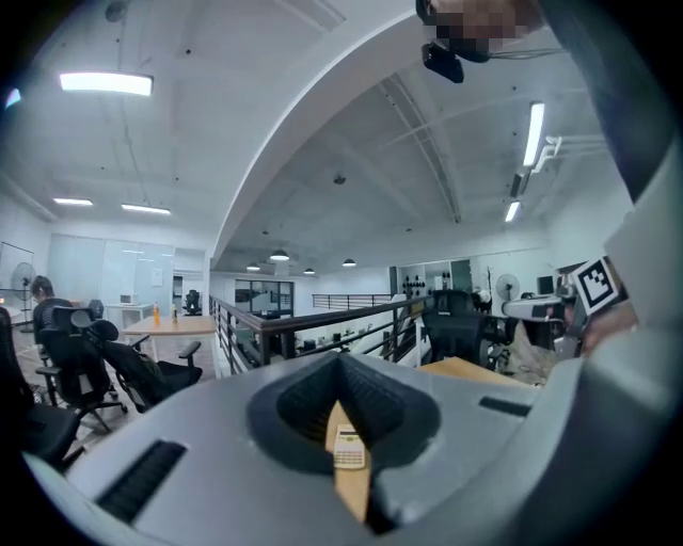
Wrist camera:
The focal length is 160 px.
(1) Tell which is farther away: the point at column 408, row 145 or the point at column 395, row 317.
[A] the point at column 408, row 145
[B] the point at column 395, row 317
Solution: A
(2) Determine whether the point at column 422, row 135 is positioned farther from the camera than the point at column 422, row 274.
[A] No
[B] Yes
Solution: A
(3) Which one is more in the foreground, the point at column 195, row 344 or the point at column 363, row 280?
[A] the point at column 363, row 280
[B] the point at column 195, row 344
Solution: B
(4) The point at column 435, row 201 is how far from the camera?
[A] 395 centimetres
[B] 687 centimetres
Solution: A
